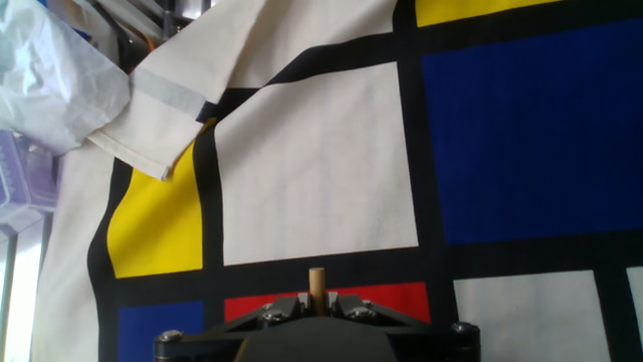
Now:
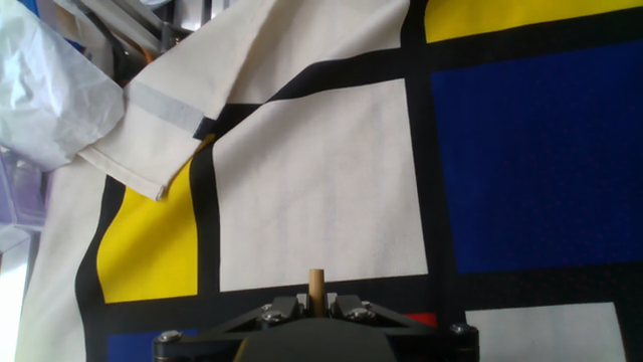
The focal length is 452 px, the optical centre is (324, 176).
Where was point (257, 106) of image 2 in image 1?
[256, 90]
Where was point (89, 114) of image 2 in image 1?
[97, 99]
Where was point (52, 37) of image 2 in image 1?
[60, 27]
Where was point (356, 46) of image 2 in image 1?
[349, 31]
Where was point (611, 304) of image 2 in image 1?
[590, 272]
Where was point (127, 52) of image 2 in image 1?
[131, 40]
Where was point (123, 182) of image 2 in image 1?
[130, 164]
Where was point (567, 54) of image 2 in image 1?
[551, 36]
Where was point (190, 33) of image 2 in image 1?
[191, 21]
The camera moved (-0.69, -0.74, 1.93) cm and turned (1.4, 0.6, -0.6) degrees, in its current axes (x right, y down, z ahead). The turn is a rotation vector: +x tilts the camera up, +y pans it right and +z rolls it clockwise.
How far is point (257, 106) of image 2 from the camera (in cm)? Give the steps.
In image 1: (256, 90)
Lens distortion: small
With the camera's turn undone = (256, 90) rotated by (-1.4, -0.6, 0.6) degrees = (252, 101)
Shift in x = 252 − 257 = -5 px, too small to triangulate
Estimated depth ≈ 38.6 cm
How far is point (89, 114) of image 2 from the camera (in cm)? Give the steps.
In image 1: (97, 99)
Lens distortion: small
With the camera's turn undone = (97, 99) rotated by (-1.4, -0.6, 0.6) degrees = (93, 108)
Shift in y = 108 − 114 = -6 px, too small to triangulate
Estimated depth ≈ 37.5 cm
